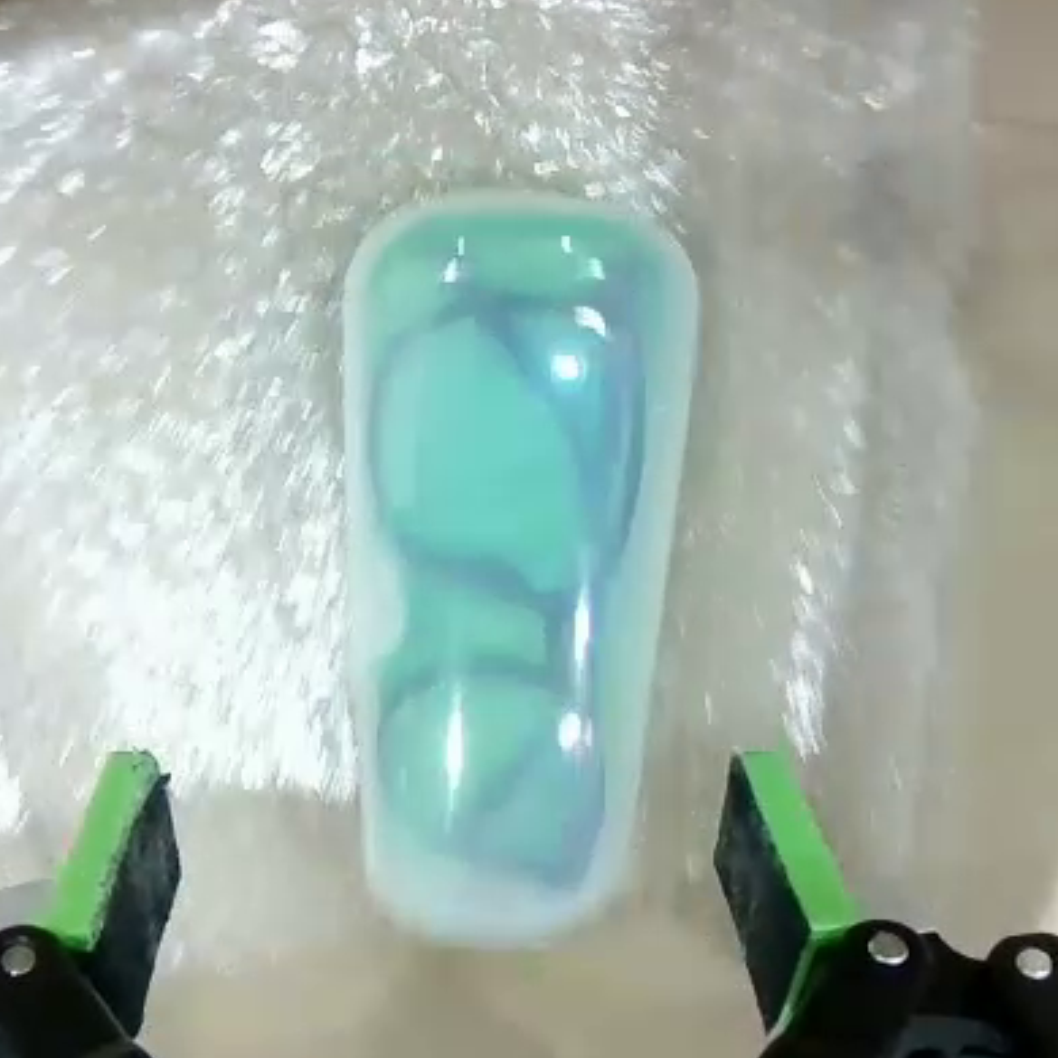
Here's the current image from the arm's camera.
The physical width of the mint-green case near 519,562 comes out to 0.062 metres.
